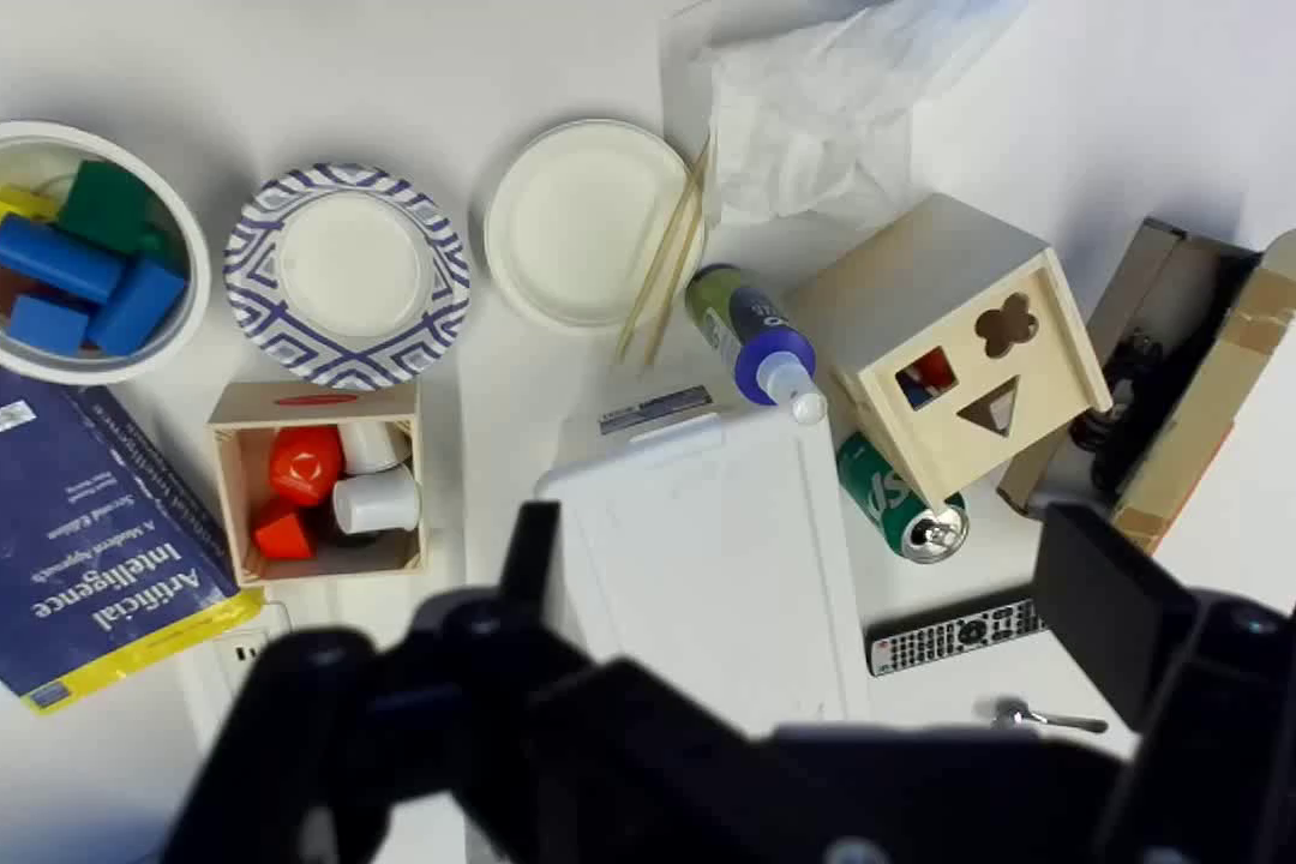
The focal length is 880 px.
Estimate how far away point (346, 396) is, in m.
0.62
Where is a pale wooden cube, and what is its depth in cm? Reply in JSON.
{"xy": [931, 294], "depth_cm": 56.7}
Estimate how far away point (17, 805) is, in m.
0.77
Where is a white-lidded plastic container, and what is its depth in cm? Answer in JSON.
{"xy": [697, 564], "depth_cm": 65.6}
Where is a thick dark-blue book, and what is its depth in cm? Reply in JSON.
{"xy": [39, 515], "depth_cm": 59.5}
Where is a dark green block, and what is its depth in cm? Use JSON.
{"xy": [102, 207], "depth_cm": 50.5}
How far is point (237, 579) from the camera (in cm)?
62.0
